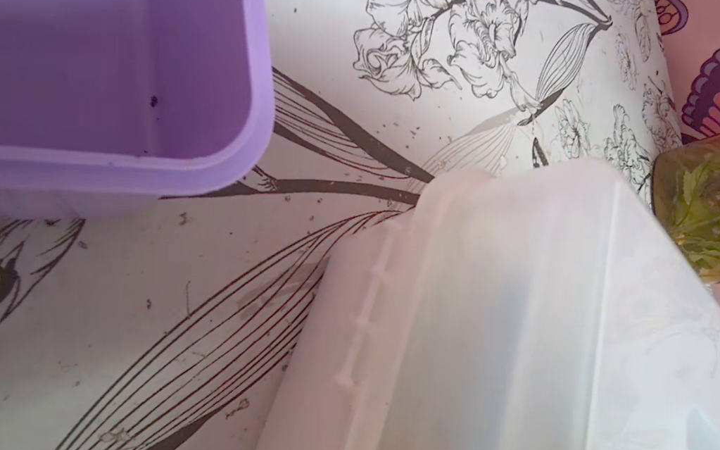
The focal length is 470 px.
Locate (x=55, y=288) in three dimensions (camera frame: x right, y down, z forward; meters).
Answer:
(-0.091, 0.019, 0.156)

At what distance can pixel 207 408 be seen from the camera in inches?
6.84

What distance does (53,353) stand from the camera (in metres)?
0.152

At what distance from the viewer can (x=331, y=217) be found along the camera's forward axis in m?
0.220

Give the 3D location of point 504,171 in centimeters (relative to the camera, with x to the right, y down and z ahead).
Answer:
(9.7, -3.3, 30.8)

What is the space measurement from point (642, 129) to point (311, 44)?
1.321 feet

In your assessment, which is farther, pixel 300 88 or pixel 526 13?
pixel 526 13

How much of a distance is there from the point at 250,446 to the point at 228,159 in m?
0.113

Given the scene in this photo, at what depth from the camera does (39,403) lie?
148mm

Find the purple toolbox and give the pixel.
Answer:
[5,0]

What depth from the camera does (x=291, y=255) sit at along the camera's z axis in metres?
0.205

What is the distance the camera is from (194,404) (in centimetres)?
17.2

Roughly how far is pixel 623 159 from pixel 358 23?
31.5cm

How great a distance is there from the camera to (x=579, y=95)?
1.299 ft

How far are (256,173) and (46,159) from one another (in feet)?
0.357

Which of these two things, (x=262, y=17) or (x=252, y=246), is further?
(x=252, y=246)

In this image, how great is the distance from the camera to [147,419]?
0.163 metres

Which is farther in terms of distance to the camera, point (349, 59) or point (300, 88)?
point (349, 59)
